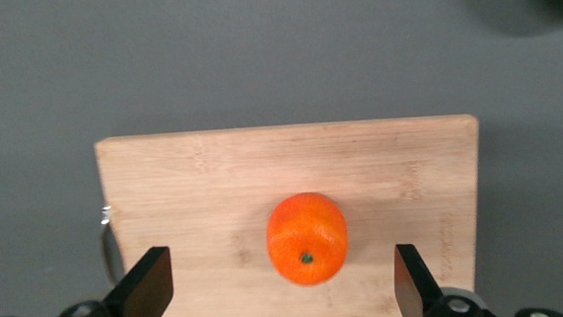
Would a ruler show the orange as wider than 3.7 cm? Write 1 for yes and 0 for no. 1
